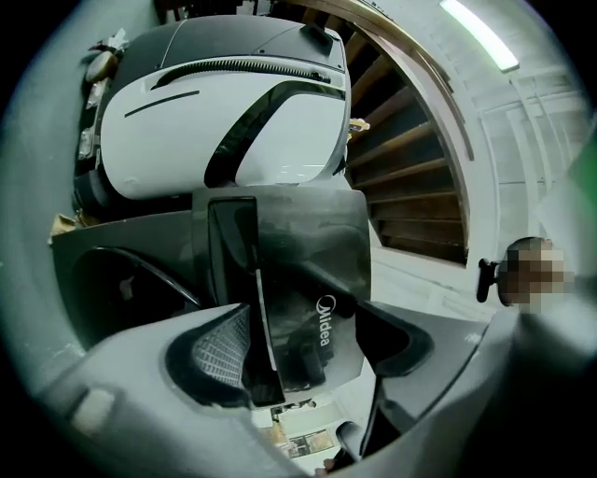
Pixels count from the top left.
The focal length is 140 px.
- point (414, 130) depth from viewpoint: 71 centimeters
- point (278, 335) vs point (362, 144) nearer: point (278, 335)
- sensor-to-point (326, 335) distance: 10 centimeters
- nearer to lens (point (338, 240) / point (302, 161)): point (338, 240)
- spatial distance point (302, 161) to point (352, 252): 42 centimeters
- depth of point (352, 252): 11 centimeters
